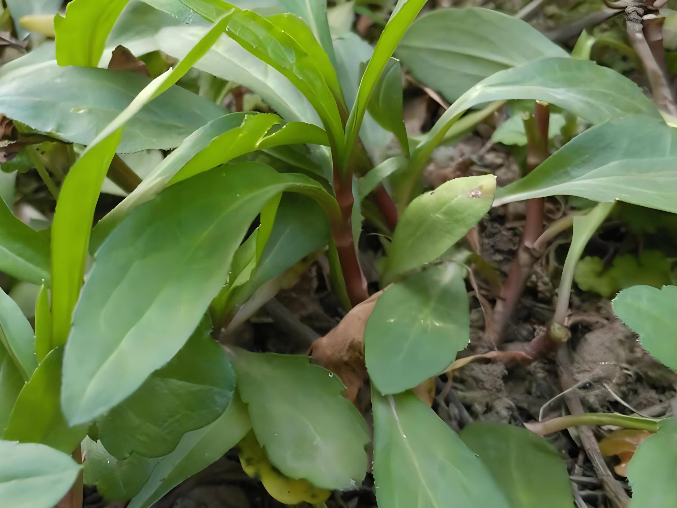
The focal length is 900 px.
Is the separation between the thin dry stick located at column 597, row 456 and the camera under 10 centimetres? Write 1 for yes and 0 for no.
0
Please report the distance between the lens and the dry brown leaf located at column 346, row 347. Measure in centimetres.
18.8 centimetres.
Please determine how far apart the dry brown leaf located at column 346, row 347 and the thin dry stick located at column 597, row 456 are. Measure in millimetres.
59 millimetres.
